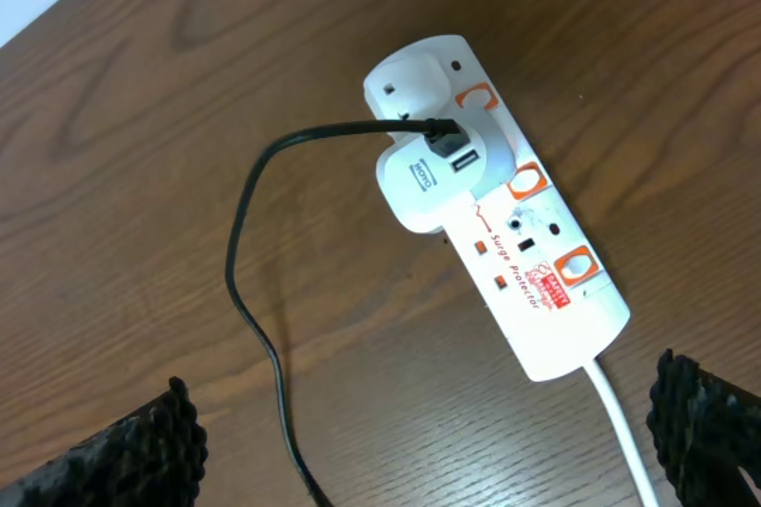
The approach-axis offset between the TCP and the white plug at (430, 178) is 15.1 cm.
The approach depth from the fingertips to the socket at (508, 218) is about 16.5 cm.
The end effector points straight at the white plug at (430, 178) after shifting 0.8 cm to the right and 1.0 cm up.
The lateral move that lines the hand up with the socket at (508, 218) is 5.2 cm to the right.
